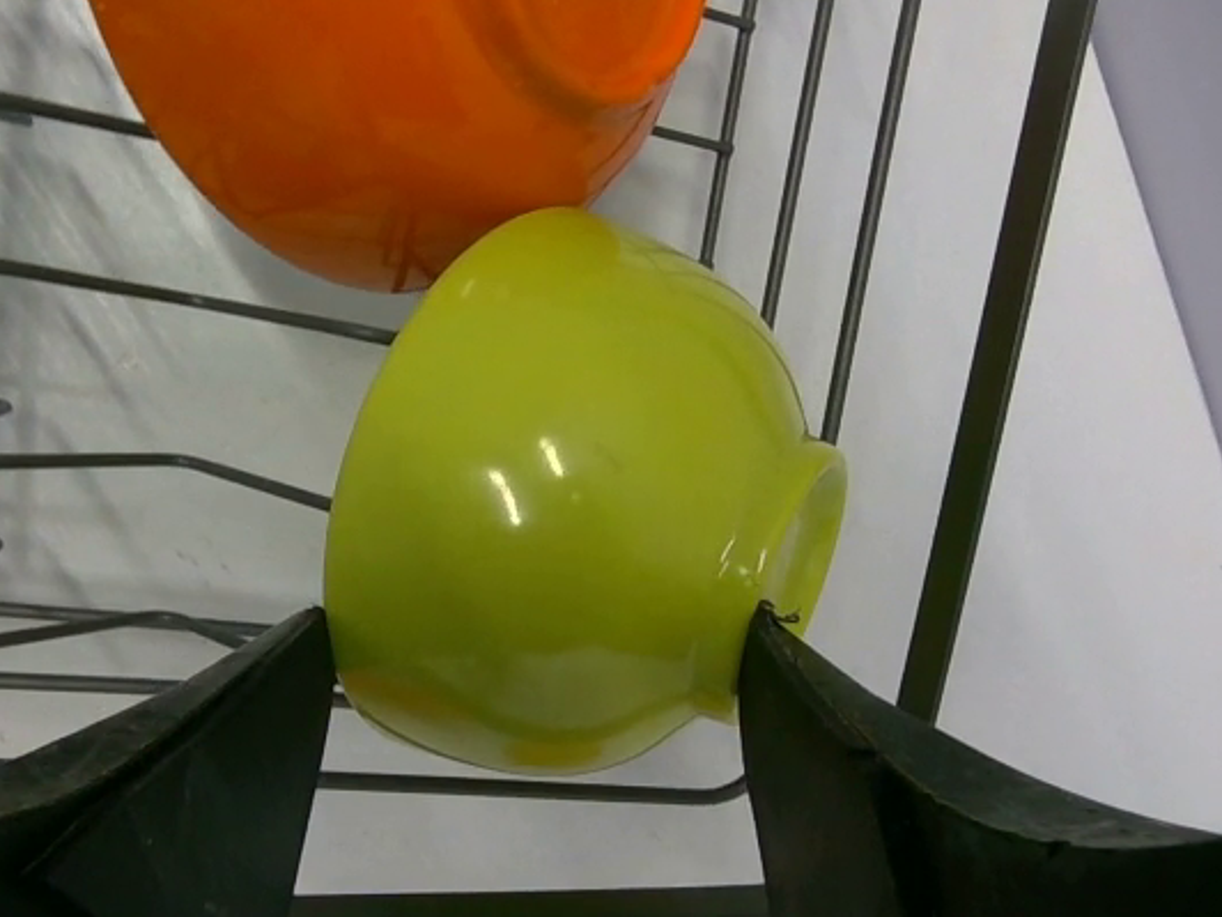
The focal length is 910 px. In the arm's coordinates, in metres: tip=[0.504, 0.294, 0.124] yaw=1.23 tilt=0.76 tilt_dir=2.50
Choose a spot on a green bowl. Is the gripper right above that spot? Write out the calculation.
Green bowl: at (547, 504)
Where the gripper would land: (533, 633)
Error right in the image ~ -0.002 m
Error up in the image ~ 0.025 m
Image right, in the arm's axes = (cos(yaw), sin(yaw)) = (cos(1.23), sin(1.23)) = (0.334, 0.942)
Image up, in the arm's axes = (-sin(yaw), cos(yaw)) = (-0.942, 0.334)
Move = error right * image right + error up * image up = -0.002 * (0.334, 0.942) + 0.025 * (-0.942, 0.334) = (-0.024, 0.006) m
Target = tip + move = (0.504, 0.294) + (-0.024, 0.006) = (0.480, 0.300) m
Length of the move = sqrt((-0.024)**2 + 0.006**2) = 0.025 m
Lined up (within 0.02 m)? 0.025 >= 0.02, so no
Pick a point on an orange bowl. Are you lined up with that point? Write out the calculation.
Orange bowl: at (389, 113)
Where the gripper would land: (533, 633)
Error right in the image ~ -0.021 m
Error up in the image ~ 0.081 m
Image right, in the arm's axes = (cos(yaw), sin(yaw)) = (cos(1.23), sin(1.23)) = (0.334, 0.942)
Image up, in the arm's axes = (-sin(yaw), cos(yaw)) = (-0.942, 0.334)
Move = error right * image right + error up * image up = -0.021 * (0.334, 0.942) + 0.081 * (-0.942, 0.334) = (-0.083, 0.007) m
Target = tip + move = (0.504, 0.294) + (-0.083, 0.007) = (0.421, 0.301) m
Length of the move = sqrt((-0.083)**2 + 0.007**2) = 0.083 m
Lined up (within 0.02 m)? 0.083 >= 0.02, so no
